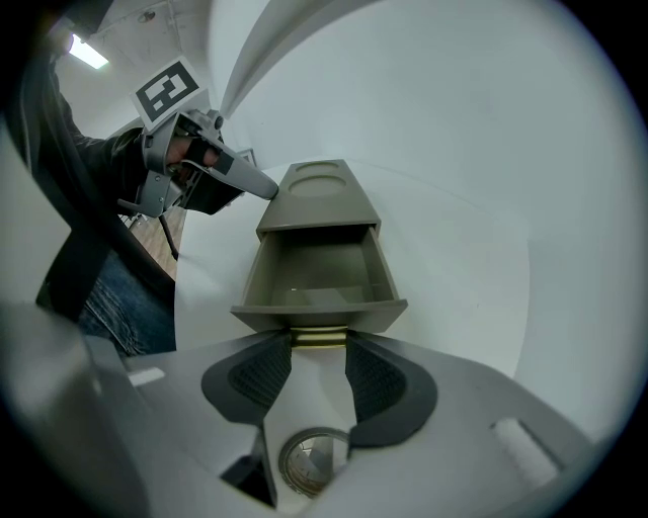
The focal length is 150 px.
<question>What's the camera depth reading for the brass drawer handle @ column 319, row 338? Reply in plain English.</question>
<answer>The brass drawer handle @ column 319, row 338 appears at a camera distance of 10.8 centimeters.</answer>
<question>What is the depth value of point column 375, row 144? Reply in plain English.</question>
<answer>Point column 375, row 144 lies at roughly 42.4 centimeters from the camera.</answer>
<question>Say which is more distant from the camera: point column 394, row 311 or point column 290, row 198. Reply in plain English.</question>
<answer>In terms of distance to the camera, between point column 394, row 311 and point column 290, row 198 the larger belongs to point column 290, row 198.</answer>
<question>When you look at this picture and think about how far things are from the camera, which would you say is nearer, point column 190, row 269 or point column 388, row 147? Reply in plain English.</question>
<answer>Between point column 190, row 269 and point column 388, row 147, the lens is nearest to point column 190, row 269.</answer>
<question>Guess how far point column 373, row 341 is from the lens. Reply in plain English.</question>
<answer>The range from the camera to point column 373, row 341 is 8.5 centimeters.</answer>
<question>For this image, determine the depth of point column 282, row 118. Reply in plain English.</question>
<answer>The z-distance from the camera to point column 282, row 118 is 76.8 centimeters.</answer>
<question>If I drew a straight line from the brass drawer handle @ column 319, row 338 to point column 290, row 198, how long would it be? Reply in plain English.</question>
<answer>distance from the brass drawer handle @ column 319, row 338 to point column 290, row 198 is roughly 14.9 centimeters</answer>
